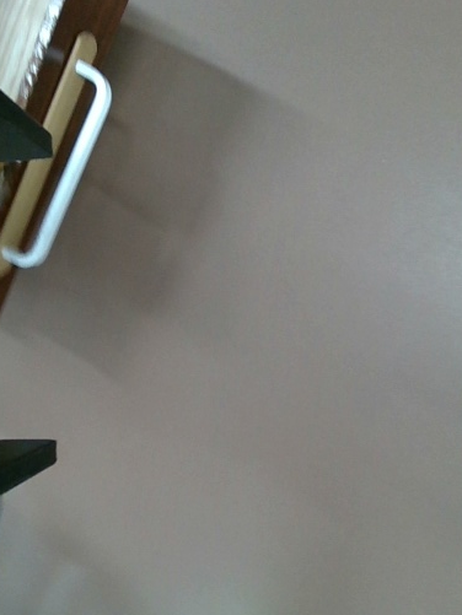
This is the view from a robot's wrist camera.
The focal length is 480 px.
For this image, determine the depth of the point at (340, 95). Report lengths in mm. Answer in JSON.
{"estimate_mm": 461}
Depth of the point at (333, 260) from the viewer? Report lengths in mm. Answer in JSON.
{"estimate_mm": 480}
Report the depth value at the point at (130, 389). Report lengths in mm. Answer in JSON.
{"estimate_mm": 548}
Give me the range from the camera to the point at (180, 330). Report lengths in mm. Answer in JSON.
{"estimate_mm": 525}
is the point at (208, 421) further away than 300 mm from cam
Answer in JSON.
{"estimate": true}
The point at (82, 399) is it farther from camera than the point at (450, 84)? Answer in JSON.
{"estimate": true}
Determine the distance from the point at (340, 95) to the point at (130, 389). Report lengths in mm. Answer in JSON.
{"estimate_mm": 380}
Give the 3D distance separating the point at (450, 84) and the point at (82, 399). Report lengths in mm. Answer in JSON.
{"estimate_mm": 503}
